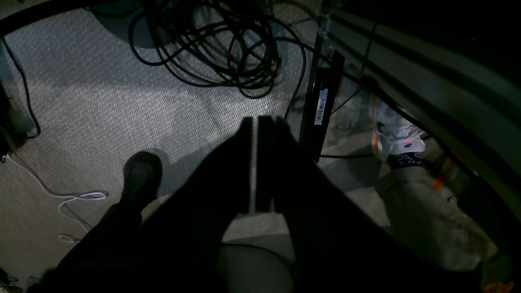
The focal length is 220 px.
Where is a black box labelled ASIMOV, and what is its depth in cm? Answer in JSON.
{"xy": [321, 110], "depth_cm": 62.9}
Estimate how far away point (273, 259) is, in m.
1.226
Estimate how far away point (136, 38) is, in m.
0.565
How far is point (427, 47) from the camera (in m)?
0.205
